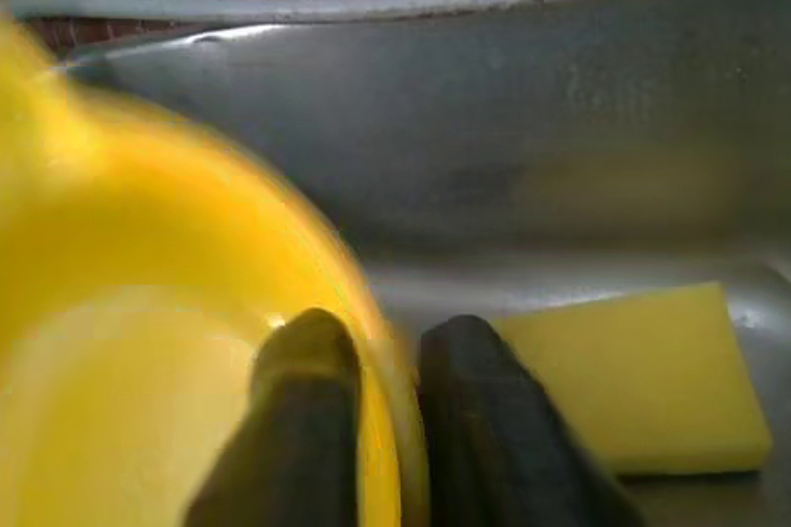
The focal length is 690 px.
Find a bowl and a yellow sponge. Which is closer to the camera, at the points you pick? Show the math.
Bowl: pixel (51, 413), depth ≈ 14.4 cm
Yellow sponge: pixel (648, 381), depth ≈ 23.9 cm
Depths: 14.4 < 23.9
Closer: bowl
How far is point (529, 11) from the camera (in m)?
0.199
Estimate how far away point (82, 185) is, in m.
0.124
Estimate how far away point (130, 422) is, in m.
0.140
